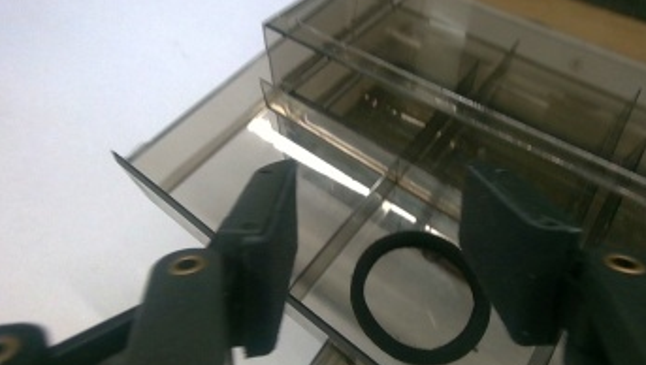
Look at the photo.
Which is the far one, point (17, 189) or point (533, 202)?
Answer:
Point (17, 189).
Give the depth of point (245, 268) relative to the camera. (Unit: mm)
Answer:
70 mm.
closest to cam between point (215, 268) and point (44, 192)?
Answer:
Point (215, 268).
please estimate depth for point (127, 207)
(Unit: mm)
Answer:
243 mm.
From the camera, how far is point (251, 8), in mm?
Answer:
360 mm.
